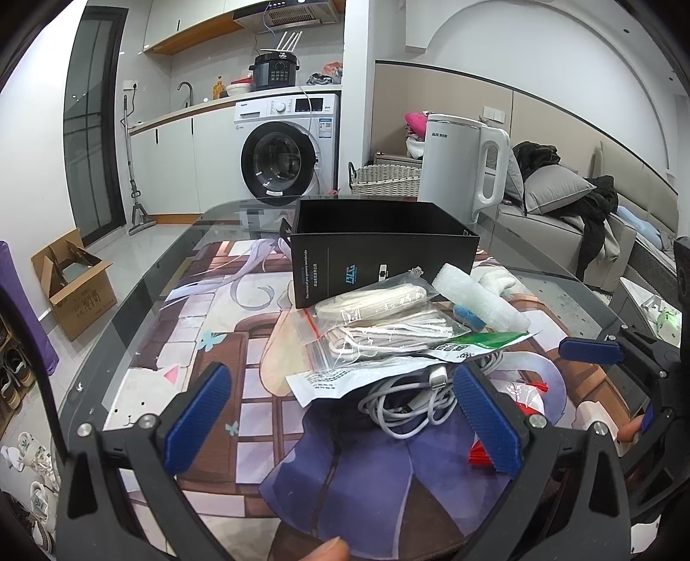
depth at the open black box at x=383, y=246: 22.3 centimetres
the washing machine at x=284, y=151 depth from viewpoint: 139.5 centimetres
the white kettle at x=461, y=159 vs the white foam roll at x=479, y=297 farther: The white kettle
viewer distance to the sofa at x=547, y=235: 106.7 centimetres
the spot at x=542, y=231 range from camera: 106.8 centimetres
depth of the spot at x=137, y=170: 154.7 centimetres
the spot at x=522, y=197 compared to the spot at x=154, y=373, nearer: The spot at x=154, y=373
depth excess of the spot at x=501, y=229 over the spot at x=272, y=505: 41.9 centimetres
